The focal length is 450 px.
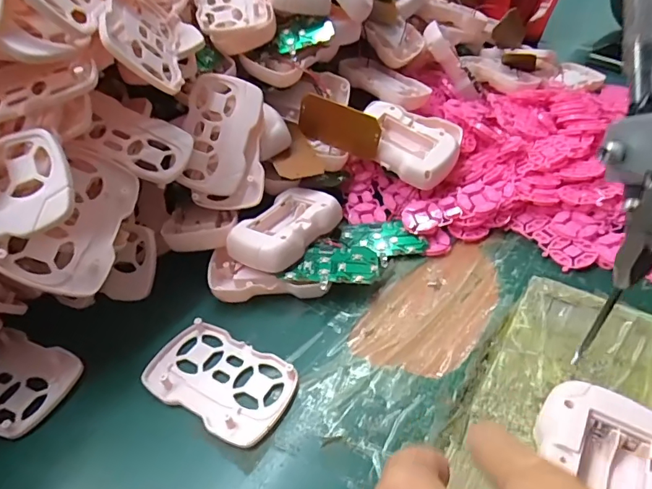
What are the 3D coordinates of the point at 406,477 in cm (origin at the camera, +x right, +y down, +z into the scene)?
(2.1, 6.1, 11.9)

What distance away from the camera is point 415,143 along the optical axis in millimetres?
379

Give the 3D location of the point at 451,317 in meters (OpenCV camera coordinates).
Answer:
(0.084, 0.049, 0.301)

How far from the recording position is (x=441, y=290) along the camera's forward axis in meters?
0.32

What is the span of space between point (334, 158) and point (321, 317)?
140 mm

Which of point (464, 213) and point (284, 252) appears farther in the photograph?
point (464, 213)

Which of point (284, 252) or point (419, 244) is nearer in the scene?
point (284, 252)

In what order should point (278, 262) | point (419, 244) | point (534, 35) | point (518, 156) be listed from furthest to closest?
1. point (534, 35)
2. point (518, 156)
3. point (419, 244)
4. point (278, 262)

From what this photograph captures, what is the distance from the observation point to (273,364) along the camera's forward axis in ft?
0.90

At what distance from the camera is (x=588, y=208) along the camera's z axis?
1.170 ft

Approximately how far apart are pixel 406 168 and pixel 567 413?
21.2 centimetres

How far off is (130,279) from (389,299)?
0.18 m

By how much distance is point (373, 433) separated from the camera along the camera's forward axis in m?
0.24

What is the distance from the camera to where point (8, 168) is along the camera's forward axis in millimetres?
230

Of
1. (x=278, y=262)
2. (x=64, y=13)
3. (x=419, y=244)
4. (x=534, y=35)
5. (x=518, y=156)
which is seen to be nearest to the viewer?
(x=64, y=13)

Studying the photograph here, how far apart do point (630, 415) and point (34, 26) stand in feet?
1.13

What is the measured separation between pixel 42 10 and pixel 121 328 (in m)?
0.19

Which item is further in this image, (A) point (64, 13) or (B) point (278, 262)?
(B) point (278, 262)

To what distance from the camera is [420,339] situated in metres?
0.29

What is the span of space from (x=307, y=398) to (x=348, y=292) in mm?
86

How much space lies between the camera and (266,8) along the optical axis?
0.36 metres

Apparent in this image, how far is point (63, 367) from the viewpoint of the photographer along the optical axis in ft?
0.91

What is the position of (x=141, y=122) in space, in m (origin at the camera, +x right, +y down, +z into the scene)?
(-0.127, -0.083, 0.309)
